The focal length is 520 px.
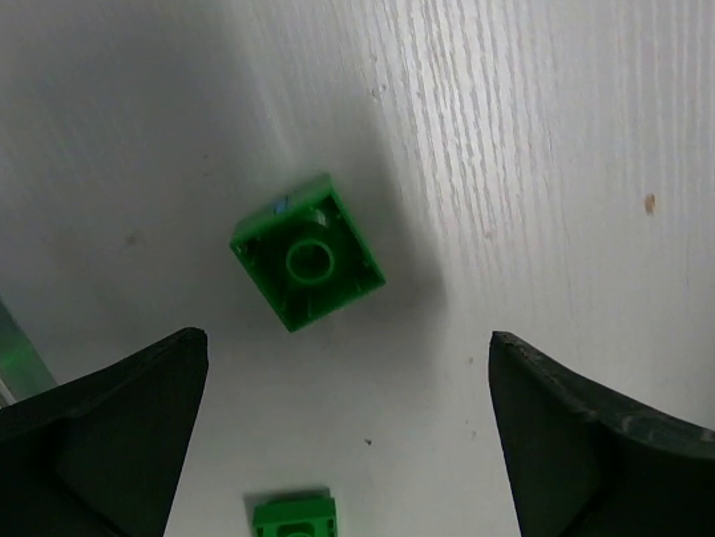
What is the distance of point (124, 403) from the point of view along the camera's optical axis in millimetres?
99

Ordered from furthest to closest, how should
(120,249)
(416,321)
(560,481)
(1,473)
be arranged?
1. (416,321)
2. (120,249)
3. (560,481)
4. (1,473)

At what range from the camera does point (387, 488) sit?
208 mm

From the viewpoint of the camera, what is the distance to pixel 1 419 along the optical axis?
83 millimetres

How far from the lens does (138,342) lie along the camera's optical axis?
0.17 m

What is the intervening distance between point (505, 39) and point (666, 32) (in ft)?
0.16

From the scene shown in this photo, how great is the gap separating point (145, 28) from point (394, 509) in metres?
0.19

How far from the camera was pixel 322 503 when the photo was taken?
0.657 feet

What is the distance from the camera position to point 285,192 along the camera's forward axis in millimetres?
157

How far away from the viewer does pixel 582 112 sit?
0.516 feet

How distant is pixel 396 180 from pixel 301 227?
36 mm

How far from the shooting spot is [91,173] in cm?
14.9

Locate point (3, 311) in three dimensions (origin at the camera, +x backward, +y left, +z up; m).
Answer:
(-0.163, 0.111, -0.014)

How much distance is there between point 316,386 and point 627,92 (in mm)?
138

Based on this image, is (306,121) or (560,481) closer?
(560,481)

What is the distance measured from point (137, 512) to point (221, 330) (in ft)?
0.24

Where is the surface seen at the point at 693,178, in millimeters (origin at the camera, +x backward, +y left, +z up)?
(-169, -110, 29)

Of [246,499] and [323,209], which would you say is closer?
[323,209]

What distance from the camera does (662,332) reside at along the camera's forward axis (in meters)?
0.19

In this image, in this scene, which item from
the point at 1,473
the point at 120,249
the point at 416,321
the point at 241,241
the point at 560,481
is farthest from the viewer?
the point at 416,321

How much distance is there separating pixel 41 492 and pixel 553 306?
6.26 inches

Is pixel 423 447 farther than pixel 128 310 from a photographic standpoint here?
Yes

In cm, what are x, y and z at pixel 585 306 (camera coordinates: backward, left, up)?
(-18.4, -8.1, -1.4)
